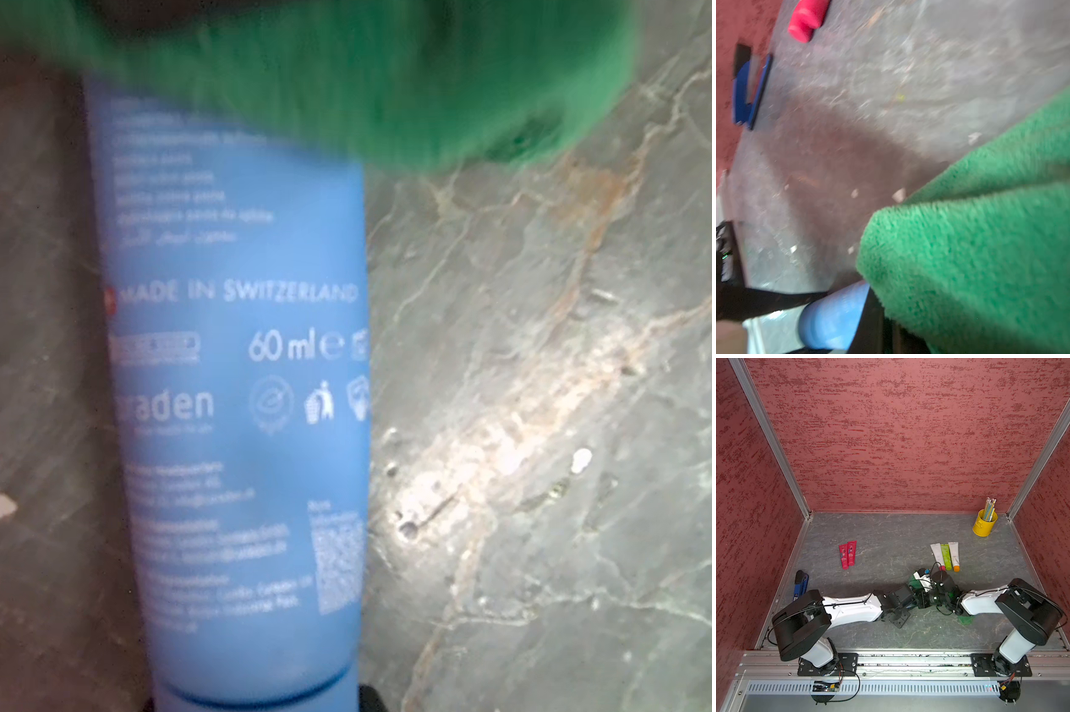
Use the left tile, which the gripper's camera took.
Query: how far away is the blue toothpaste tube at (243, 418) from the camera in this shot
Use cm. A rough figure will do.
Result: 7
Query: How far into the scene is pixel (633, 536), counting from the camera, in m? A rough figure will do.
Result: 0.10
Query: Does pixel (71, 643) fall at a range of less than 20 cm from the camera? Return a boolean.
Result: True
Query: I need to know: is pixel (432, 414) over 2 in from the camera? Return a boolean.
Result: True
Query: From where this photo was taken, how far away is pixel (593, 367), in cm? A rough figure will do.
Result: 10
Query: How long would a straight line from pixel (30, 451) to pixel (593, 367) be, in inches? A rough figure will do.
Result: 4
